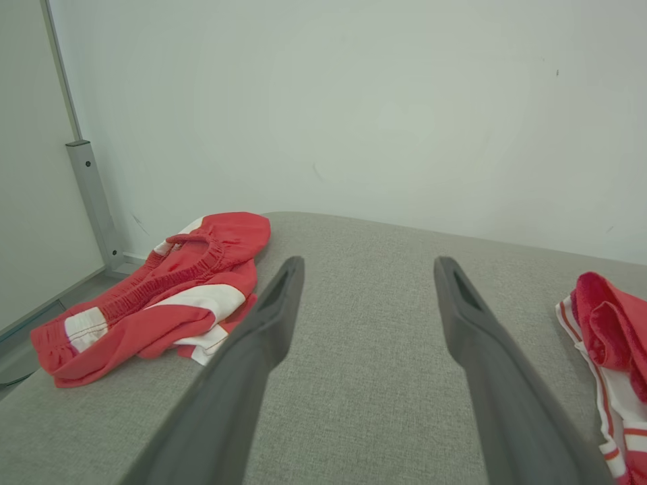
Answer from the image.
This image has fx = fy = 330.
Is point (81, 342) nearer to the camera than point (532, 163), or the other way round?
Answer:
point (81, 342)
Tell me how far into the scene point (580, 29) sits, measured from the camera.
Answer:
approx. 0.430 m
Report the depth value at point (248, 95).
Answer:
approx. 0.617 m
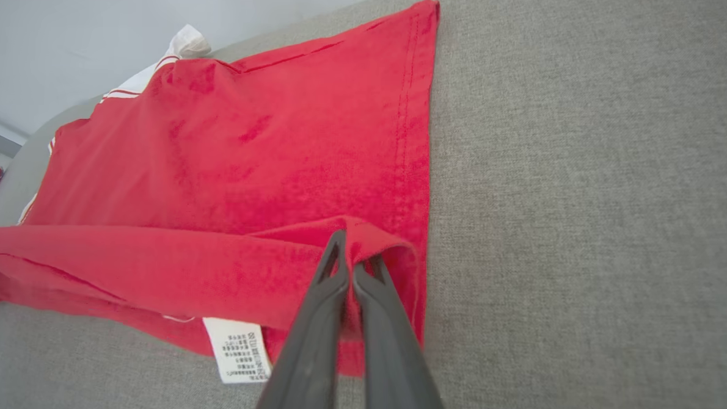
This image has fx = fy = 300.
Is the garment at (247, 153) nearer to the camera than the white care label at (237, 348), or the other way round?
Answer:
the white care label
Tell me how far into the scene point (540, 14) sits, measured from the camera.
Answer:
approx. 0.182 m
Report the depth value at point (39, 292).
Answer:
approx. 0.207 m
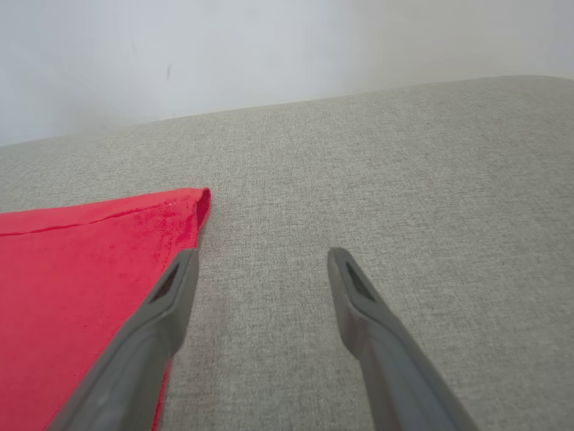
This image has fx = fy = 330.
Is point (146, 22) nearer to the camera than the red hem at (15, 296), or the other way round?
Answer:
the red hem at (15, 296)
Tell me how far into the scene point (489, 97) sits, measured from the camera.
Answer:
approx. 0.251 m
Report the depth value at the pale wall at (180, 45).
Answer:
approx. 0.390 m
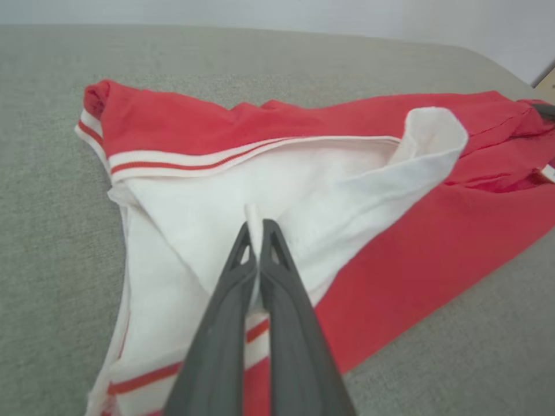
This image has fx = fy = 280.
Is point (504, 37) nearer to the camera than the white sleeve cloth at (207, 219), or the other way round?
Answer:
the white sleeve cloth at (207, 219)
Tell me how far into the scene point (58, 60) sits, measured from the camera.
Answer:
approx. 0.193 m
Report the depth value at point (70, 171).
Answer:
approx. 0.136 m
